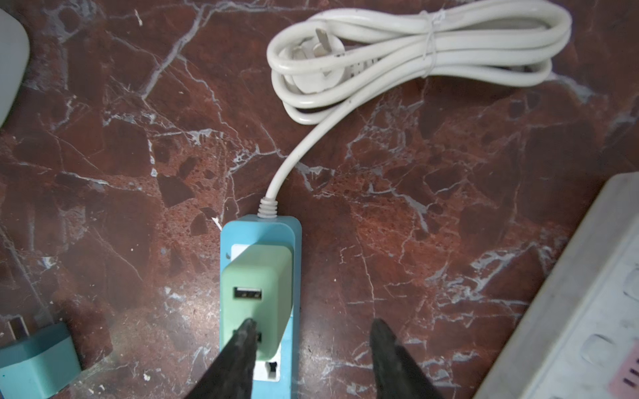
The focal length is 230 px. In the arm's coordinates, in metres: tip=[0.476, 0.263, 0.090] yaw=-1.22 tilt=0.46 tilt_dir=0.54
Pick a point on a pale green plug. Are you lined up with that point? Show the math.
Pale green plug: pixel (257, 294)
Where the gripper would land: (318, 269)
Offset right in the picture ≈ -0.022 m
Offset up in the picture ≈ 0.012 m, after correcting for the viewing angle (in raw pixels, the point is below the landing spot)
Picture right, in the arm's axes = (cos(yaw), sin(yaw)) = (cos(-1.22), sin(-1.22)) = (0.344, -0.939)
Picture up, in the arm's axes = (-sin(yaw), cos(yaw)) = (0.939, 0.344)
Move = offset right · picture right + offset up · picture up = -0.022 · (0.344, -0.939) + 0.012 · (0.939, 0.344) = (0.004, 0.025) m
Target = tip + move = (0.476, 0.263) + (0.004, 0.025) = (0.480, 0.288) m
Distance to move = √(0.004² + 0.025²) = 0.025 m
Lined up (within 0.02 m)? 0.025 ≥ 0.02, so no
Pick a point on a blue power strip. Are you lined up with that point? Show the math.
Blue power strip: pixel (296, 238)
Where the gripper would land: (318, 269)
Offset right in the picture ≈ -0.012 m
Offset up in the picture ≈ 0.028 m
Picture right, in the arm's axes = (cos(yaw), sin(yaw)) = (cos(-1.22), sin(-1.22)) = (0.344, -0.939)
Picture up, in the arm's axes = (-sin(yaw), cos(yaw)) = (0.939, 0.344)
Move = offset right · picture right + offset up · picture up = -0.012 · (0.344, -0.939) + 0.028 · (0.939, 0.344) = (0.022, 0.021) m
Target = tip + move = (0.476, 0.263) + (0.022, 0.021) = (0.498, 0.284) m
Distance to move = √(0.022² + 0.021²) = 0.030 m
Lined up (within 0.02 m)? 0.030 ≥ 0.02, so no
